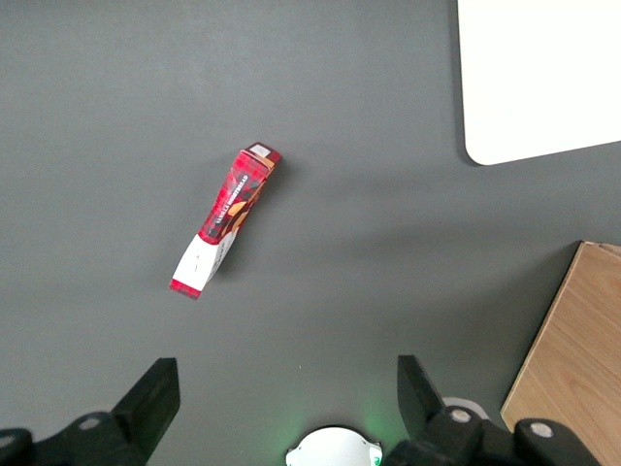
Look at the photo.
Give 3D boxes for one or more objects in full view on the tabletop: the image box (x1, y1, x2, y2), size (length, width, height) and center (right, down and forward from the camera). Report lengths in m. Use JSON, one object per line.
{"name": "red white snack box", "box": [169, 143, 281, 299], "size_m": [0.205, 0.045, 0.106], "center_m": [-0.109, -0.023, 0.499]}

